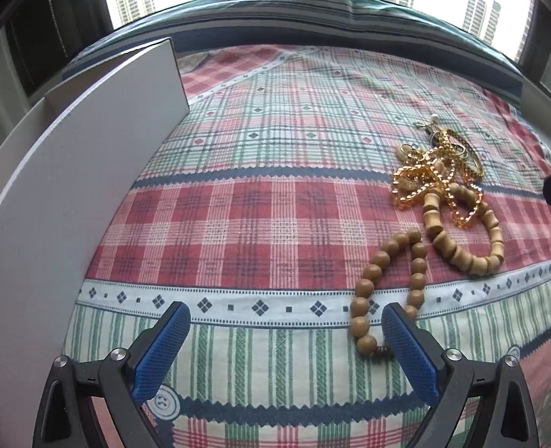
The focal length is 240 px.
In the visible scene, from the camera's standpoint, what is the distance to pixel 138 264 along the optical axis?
142 mm

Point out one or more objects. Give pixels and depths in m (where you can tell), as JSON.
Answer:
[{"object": "bed", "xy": [248, 222], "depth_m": 0.154}, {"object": "round-bead bracelet", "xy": [366, 287]}]

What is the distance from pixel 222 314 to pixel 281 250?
0.05 metres

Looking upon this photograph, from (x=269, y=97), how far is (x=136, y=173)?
16.4cm

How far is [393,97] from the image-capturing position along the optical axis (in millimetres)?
243

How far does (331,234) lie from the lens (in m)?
0.15

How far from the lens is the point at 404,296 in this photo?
12.2 centimetres

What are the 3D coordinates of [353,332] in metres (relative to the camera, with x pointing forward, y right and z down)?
(0.110, 0.041, 0.057)

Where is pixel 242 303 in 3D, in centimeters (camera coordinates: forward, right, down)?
(12.6, -1.9, 4.4)

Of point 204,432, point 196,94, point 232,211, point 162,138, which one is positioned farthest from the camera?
point 196,94

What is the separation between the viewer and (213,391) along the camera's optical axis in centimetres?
9.9

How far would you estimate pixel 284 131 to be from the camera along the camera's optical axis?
0.668ft

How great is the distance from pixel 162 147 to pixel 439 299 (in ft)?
0.86

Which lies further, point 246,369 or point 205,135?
point 205,135

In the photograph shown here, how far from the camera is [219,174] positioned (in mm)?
180

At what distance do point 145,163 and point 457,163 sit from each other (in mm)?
293

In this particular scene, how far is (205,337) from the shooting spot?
116 mm

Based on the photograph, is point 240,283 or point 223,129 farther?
point 223,129
